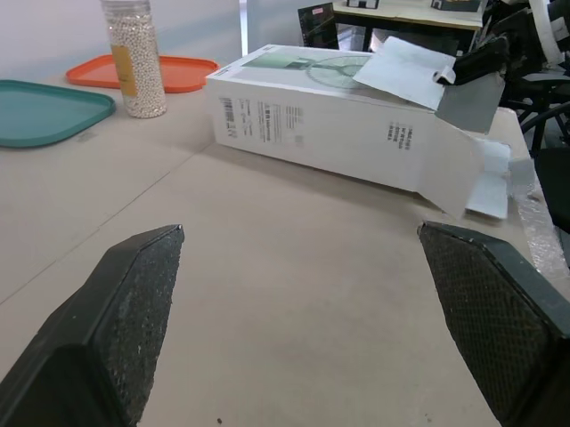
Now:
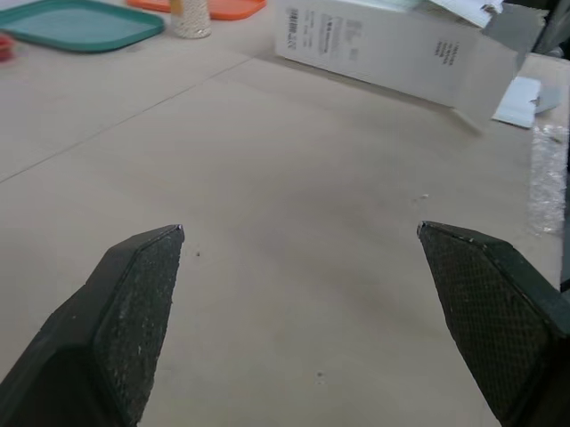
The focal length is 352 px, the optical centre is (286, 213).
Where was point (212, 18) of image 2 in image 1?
[166, 93]
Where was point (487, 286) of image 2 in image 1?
on the gripper
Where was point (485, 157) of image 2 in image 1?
hidden
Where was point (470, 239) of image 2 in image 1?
on the gripper
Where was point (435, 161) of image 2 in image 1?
hidden
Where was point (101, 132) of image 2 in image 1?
[64, 255]
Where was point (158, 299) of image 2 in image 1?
on the gripper
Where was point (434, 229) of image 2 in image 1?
on the gripper
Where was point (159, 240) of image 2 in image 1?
on the gripper
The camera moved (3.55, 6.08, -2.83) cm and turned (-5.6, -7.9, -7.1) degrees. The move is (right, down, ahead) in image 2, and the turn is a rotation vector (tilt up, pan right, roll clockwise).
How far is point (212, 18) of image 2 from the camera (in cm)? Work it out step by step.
In image 1: (166, 93)
Lens distortion: small
Without the rotation = (166, 93) rotated by (5.6, 7.9, 7.1) degrees = (232, 47)
Parallax in y = 47 - 18 = 29 px
Pixels from centre = 47 - 213 = -166 px
Depth = (focal length · move down - pixels from centre · move ahead) / parallax = (352 · 6.08 - (-166) · (-2.83)) / 29 = (2140.16 - 469.78) / 29 = 1670.38 / 29 = 57.6 cm
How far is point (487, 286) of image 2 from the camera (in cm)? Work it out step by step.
In image 1: it moves with the camera, so can't triangulate
Estimated depth ≈ 7.0 cm
